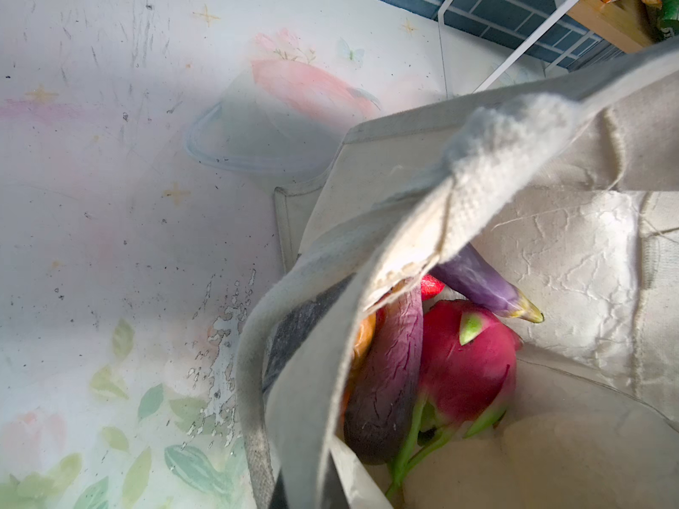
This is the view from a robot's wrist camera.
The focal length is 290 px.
Operator: What distance is the spot at <71, 272> from the camera at?
Robot: 21.1cm
Operator: What distance is the spot at <203, 48> from the camera at?
Robot: 32.6cm
Operator: What distance is the spot at <358, 80> from the camera at?
Robot: 43.2cm
